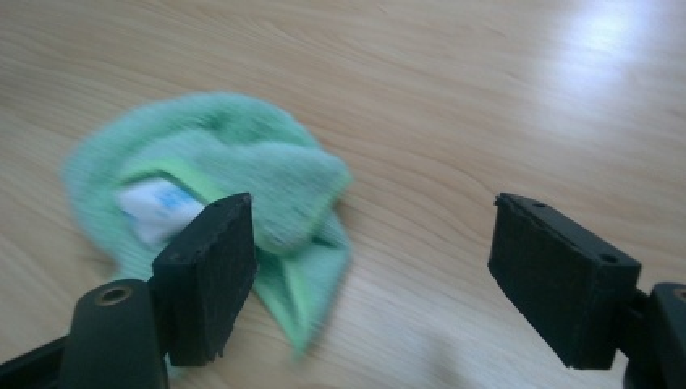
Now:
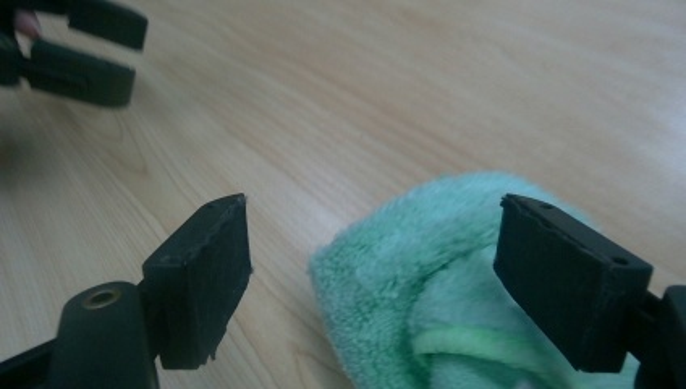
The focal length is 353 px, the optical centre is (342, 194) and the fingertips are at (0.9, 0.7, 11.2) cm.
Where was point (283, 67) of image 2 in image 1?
[87, 65]
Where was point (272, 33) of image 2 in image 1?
[78, 40]
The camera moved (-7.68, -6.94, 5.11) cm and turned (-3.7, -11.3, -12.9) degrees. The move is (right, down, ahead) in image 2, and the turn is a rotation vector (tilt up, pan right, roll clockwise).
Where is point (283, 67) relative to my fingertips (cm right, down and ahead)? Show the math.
In image 1: (87, 65)
Lens distortion: small
Corrected for the turn = (87, 65) rotated by (3.7, 11.3, 12.9) degrees = (208, 11)
Parallax in x = 208 - 283 = -75 px
Pixels from centre = 208 - 342 = -134 px
Depth = (focal length * move right - pixels from centre * move ahead) / parallax = (353 * (-7.68) - (-134) * 5.11) / (-75) = (-2711.04 - (-684.74)) / (-75) = -2026.3 / (-75) = 27.0 cm
Right of the camera = (x - centre x) * depth / focal length = (283 - 342) * 27.0 / 353 = -4.5 cm
Down from the camera = (y - centre y) * depth / focal length = (67 - 194) * 27.0 / 353 = -9.7 cm
From the fingertips = (right, down, depth) - fingertips = (-4.5, -9.7, 27.0) - (0.9, 0.7, 11.2) = (-5.4, -10.4, 15.8) cm
If I closed now, would that point be between the fingertips? no
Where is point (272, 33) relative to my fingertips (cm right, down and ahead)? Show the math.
In image 1: (78, 40)
Lens distortion: small
Corrected for the turn = (78, 40) rotated by (3.7, 11.3, 12.9) degrees = (205, -14)
Parallax in x = 205 - 272 = -67 px
Pixels from centre = 205 - 342 = -137 px
Depth = (focal length * move right - pixels from centre * move ahead) / parallax = (353 * (-7.68) - (-137) * 5.11) / (-67) = (-2711.04 - (-700.07)) / (-67) = -2010.97 / (-67) = 30.0 cm
Right of the camera = (x - centre x) * depth / focal length = (272 - 342) * 30.0 / 353 = -5.9 cm
Down from the camera = (y - centre y) * depth / focal length = (33 - 194) * 30.0 / 353 = -13.7 cm
From the fingertips = (right, down, depth) - fingertips = (-5.9, -13.7, 30.0) - (0.9, 0.7, 11.2) = (-6.8, -14.4, 18.8) cm
If I closed now, would that point be between the fingertips? no
